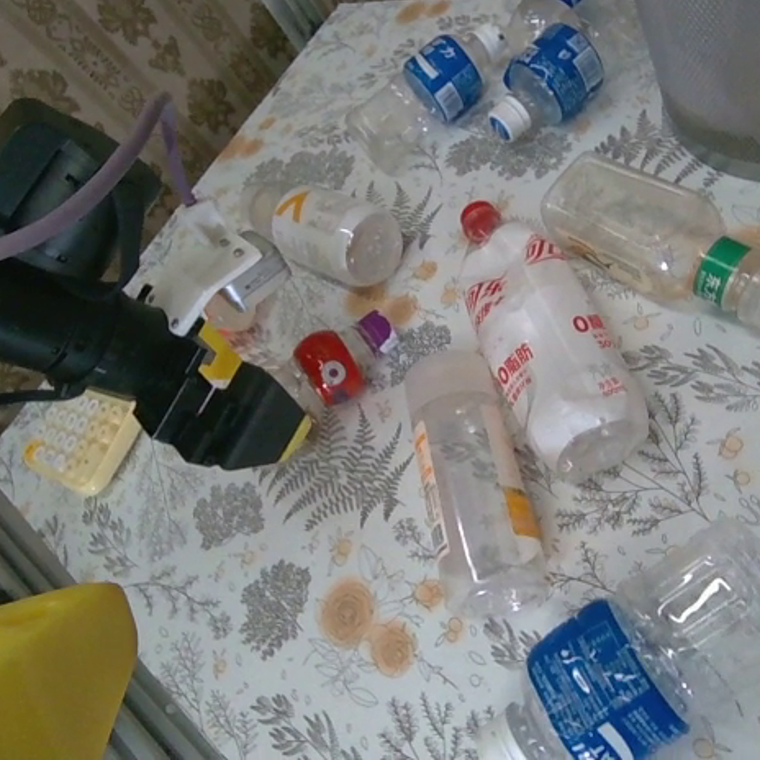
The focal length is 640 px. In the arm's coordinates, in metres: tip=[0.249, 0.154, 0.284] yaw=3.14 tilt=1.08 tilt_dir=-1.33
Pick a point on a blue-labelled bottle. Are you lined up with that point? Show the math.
Blue-labelled bottle: at (619, 687)
Where the gripper would land if it went straight down: (673, 723)
Offset right in the image ~ -0.017 m
Offset up in the image ~ 0.014 m
Image right, in the arm's axes = (cos(yaw), sin(yaw)) = (cos(3.14), sin(3.14)) = (-1.000, 0.002)
Image up, in the arm's axes = (-sin(yaw), cos(yaw)) = (-0.002, -1.000)
Move = offset right * image right + offset up * image up = -0.017 * (-1.000, 0.002) + 0.014 * (-0.002, -1.000) = (0.017, -0.014) m
Target = tip + move = (0.249, 0.154) + (0.017, -0.014) = (0.266, 0.140) m
Length of the move = sqrt(0.017**2 + (-0.014)**2) = 0.022 m
Lined up (within 0.02 m)? 0.022 >= 0.02, so no
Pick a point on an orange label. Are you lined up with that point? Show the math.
Orange label: at (523, 515)
Where the gripper would land if it went straight down: (673, 723)
Offset right in the image ~ -0.057 m
Offset up in the image ~ 0.102 m
Image right, in the arm's axes = (cos(yaw), sin(yaw)) = (cos(3.14), sin(3.14)) = (-1.000, 0.002)
Image up, in the arm's axes = (-sin(yaw), cos(yaw)) = (-0.002, -1.000)
Move = offset right * image right + offset up * image up = -0.057 * (-1.000, 0.002) + 0.102 * (-0.002, -1.000) = (0.057, -0.102) m
Target = tip + move = (0.249, 0.154) + (0.057, -0.102) = (0.306, 0.052) m
Length of the move = sqrt(0.057**2 + (-0.102)**2) = 0.117 m
Lined up (within 0.02 m)? 0.117 >= 0.02, so no
